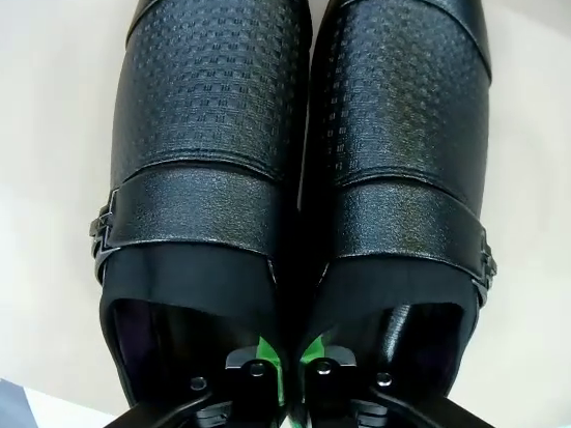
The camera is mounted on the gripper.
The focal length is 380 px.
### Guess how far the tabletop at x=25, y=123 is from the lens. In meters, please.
The tabletop at x=25, y=123 sits about 0.177 meters away.

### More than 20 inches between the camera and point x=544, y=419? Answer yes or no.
no

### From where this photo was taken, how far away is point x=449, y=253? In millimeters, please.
The depth is 107 millimeters.

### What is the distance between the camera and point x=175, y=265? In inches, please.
It's roughly 3.9 inches from the lens.

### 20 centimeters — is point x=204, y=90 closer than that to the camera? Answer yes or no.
yes

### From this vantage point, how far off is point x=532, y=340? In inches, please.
The depth is 8.8 inches.

